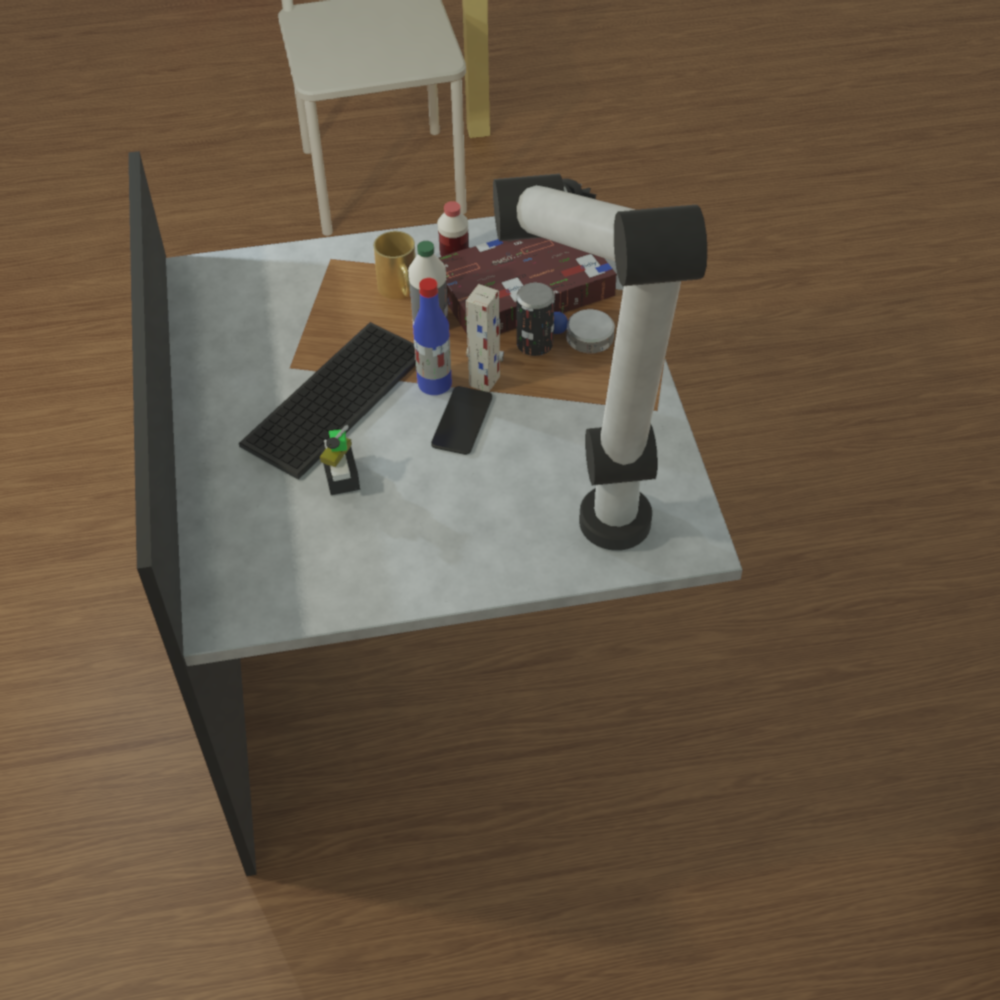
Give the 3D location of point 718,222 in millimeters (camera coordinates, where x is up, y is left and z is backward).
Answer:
(771, -607, -3863)

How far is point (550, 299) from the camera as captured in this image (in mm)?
2396

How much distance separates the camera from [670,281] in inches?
65.55

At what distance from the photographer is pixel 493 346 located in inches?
93.10

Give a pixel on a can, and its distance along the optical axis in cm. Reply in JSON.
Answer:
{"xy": [590, 331], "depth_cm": 246.9}

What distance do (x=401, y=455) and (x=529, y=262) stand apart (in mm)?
479

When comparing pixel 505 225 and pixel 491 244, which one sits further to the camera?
pixel 491 244

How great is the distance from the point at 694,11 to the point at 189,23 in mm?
1648

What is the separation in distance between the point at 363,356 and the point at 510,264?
33.0cm

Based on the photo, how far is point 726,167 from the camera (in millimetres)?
4019

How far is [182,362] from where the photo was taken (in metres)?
2.481

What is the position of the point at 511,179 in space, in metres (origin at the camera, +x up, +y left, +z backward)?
(0.460, -0.016, -1.995)

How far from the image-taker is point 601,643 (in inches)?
117.28

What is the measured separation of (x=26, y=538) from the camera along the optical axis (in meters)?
3.178

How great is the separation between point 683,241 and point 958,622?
168.5 centimetres

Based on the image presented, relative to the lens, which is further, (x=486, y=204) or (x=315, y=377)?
(x=486, y=204)

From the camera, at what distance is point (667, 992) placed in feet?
8.205

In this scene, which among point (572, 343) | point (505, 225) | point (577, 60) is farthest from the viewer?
point (577, 60)

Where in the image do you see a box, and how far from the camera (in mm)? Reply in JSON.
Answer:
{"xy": [483, 337], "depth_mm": 2326}
